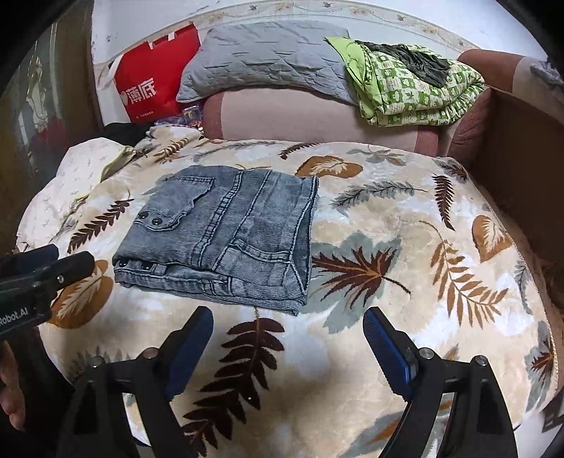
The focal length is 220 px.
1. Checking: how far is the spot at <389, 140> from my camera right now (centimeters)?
About 54.9 cm.
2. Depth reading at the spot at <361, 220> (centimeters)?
About 31.0 cm.
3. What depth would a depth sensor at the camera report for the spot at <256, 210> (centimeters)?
About 24.4 cm.
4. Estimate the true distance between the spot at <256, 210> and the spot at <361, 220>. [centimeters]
About 16.1 cm.
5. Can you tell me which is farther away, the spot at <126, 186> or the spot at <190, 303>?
The spot at <126, 186>.
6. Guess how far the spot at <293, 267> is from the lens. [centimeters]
About 20.8 cm.
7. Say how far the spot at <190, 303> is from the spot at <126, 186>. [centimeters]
About 37.1 cm.
